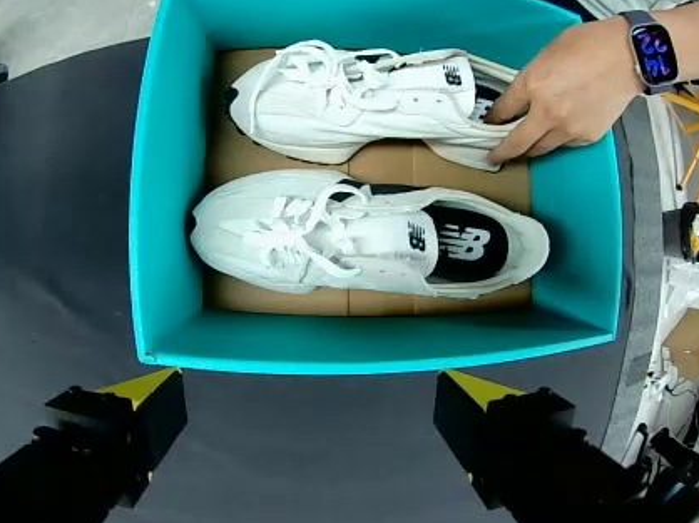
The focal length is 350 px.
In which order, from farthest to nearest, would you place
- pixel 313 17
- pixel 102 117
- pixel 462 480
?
pixel 462 480 > pixel 102 117 > pixel 313 17

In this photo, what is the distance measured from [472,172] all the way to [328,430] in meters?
0.32

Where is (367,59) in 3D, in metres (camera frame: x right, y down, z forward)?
(0.018, -0.161, 0.249)

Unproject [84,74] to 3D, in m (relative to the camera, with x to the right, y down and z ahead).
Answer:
(-0.327, -0.236, 0.300)

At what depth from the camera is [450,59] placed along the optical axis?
0.790 feet

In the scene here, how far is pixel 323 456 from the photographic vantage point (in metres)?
0.35

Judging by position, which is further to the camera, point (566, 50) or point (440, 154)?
point (440, 154)

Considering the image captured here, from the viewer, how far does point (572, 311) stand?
29.2cm

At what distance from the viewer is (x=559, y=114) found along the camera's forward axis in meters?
0.22

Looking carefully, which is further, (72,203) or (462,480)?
(462,480)

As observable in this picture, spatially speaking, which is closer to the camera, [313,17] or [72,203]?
[313,17]

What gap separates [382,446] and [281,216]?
0.28m

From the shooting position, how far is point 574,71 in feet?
0.64

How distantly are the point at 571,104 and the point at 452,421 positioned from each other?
244 mm

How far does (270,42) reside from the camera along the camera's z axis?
1.005 ft

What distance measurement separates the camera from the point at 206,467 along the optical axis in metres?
0.34

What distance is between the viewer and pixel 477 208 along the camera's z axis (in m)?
0.28

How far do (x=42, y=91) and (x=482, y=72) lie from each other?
1.746ft

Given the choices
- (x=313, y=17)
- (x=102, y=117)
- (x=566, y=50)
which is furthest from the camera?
(x=102, y=117)

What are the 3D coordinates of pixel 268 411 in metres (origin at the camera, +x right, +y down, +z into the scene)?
(-0.083, 0.162, 0.345)

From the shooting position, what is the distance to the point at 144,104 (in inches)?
7.33

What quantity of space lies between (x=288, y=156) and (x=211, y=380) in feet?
0.80

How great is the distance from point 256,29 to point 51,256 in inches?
13.84
